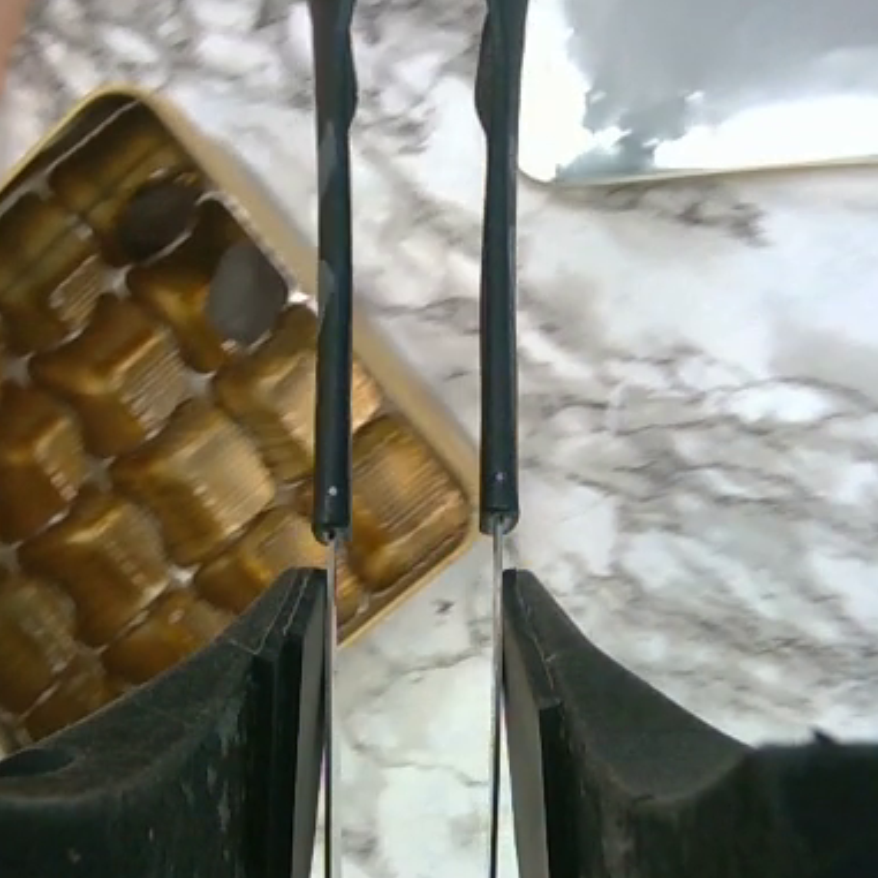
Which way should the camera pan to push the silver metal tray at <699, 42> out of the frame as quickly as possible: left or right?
Left.

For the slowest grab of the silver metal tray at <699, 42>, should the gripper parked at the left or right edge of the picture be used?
Left.

